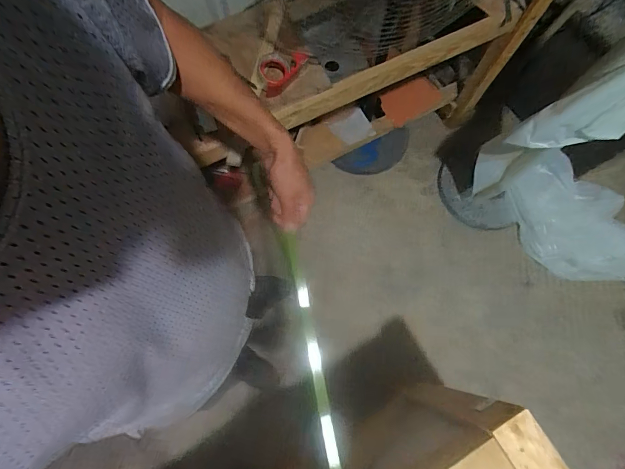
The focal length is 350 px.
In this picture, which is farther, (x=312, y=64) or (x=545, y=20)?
(x=545, y=20)

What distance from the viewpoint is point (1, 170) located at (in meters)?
0.172

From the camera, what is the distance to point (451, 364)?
1.397 meters

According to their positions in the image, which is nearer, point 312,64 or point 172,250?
point 172,250

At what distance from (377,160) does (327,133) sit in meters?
0.259

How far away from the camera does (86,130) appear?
0.711 ft

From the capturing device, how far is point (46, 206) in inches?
7.59

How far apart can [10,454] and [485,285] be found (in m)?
1.560

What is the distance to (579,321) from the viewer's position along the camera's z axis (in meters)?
1.459

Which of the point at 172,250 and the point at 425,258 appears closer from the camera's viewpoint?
the point at 172,250

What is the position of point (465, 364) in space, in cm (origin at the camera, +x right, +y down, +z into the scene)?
(60.8, 51.4, 139.2)

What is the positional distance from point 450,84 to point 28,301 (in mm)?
1654

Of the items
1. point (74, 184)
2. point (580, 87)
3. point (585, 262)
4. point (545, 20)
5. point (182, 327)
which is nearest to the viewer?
point (74, 184)

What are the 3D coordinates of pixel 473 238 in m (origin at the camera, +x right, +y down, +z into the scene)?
(0.706, 0.018, 1.537)

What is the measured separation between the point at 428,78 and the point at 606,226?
0.977m

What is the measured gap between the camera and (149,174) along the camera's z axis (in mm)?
256

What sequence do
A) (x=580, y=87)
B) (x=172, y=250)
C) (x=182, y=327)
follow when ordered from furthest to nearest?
(x=580, y=87) > (x=182, y=327) > (x=172, y=250)

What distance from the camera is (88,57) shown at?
0.223 metres

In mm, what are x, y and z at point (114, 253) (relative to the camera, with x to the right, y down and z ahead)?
(-132, 13, 234)

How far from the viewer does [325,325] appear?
1.470 m

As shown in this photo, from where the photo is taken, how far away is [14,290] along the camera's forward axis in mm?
184

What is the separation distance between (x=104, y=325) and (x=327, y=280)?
1.310m

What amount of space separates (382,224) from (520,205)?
596 mm
